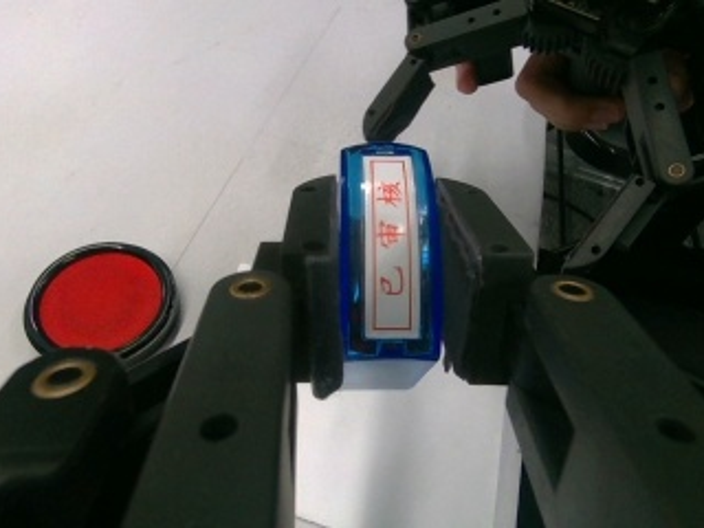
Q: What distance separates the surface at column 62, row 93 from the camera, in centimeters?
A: 32.4 centimeters
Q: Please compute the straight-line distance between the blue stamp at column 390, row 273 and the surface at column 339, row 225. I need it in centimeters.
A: 1.4 centimeters
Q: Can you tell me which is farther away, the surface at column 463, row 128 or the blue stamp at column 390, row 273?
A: the surface at column 463, row 128
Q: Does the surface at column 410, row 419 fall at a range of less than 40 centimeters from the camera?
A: yes
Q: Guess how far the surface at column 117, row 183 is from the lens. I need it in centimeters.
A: 28.7 centimeters
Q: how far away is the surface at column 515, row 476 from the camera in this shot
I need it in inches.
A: 8.8 inches
